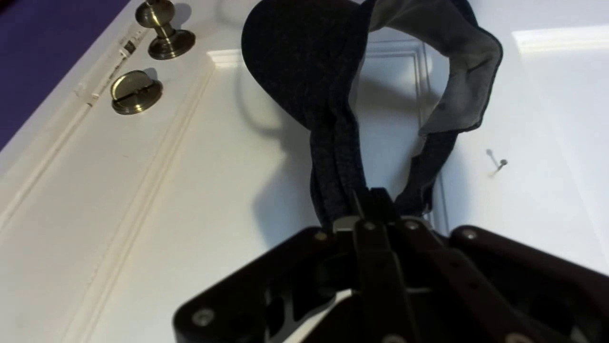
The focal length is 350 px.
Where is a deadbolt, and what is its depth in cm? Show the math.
Position in the image: (136, 89)
Endpoints: (111, 103), (157, 80)
Size in the image = sqrt((157 - 111)^2 + (103 - 80)^2) = 51 px
Actual size ≈ 6.1 cm
Depth = focal length * actual size / size in the image = 350 * 6.1 / 51 = 41.9 cm
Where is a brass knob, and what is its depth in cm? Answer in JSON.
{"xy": [172, 43], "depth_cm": 49.8}
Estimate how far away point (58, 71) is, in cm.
51.9
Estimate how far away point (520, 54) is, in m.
0.393
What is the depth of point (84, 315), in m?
0.283
